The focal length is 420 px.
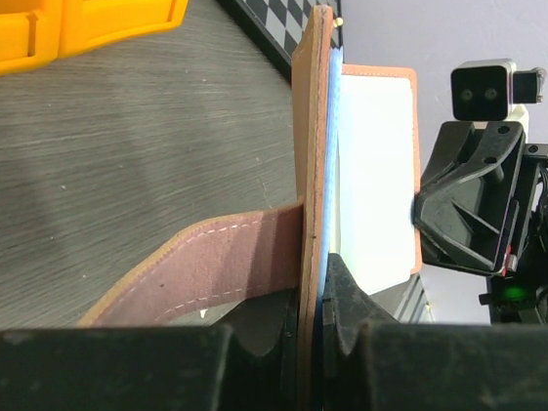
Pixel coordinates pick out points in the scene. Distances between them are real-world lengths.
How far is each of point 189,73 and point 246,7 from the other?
121mm

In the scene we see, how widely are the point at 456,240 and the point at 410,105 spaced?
84 millimetres

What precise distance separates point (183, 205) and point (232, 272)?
24.1cm

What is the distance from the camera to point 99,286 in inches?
10.22

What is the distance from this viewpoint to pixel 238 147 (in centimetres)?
41.1

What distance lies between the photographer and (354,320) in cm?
8.2

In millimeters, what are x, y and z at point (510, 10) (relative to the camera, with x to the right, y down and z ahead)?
(367, -304, 616)

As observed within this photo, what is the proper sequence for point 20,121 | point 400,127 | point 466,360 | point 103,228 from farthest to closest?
point 103,228 > point 20,121 > point 400,127 > point 466,360

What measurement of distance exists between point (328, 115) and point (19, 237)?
7.70 inches

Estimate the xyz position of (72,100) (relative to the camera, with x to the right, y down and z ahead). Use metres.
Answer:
(-0.124, -0.066, 0.275)

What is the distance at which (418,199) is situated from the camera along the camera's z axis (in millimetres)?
204

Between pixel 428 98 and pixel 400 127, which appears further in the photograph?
pixel 428 98

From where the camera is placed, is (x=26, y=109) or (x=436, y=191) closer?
(x=436, y=191)

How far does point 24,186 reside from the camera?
239mm

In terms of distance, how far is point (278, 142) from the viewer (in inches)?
18.81

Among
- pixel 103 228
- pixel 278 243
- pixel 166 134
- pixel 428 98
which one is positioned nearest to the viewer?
pixel 278 243

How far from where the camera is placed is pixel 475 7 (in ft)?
2.100

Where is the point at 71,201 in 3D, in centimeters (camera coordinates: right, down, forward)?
(-11.7, -0.2, 25.9)

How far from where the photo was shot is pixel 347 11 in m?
0.739

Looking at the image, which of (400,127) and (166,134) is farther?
(166,134)

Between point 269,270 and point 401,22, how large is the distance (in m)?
0.716

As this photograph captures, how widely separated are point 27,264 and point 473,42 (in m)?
0.682

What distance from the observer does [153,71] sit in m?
0.340
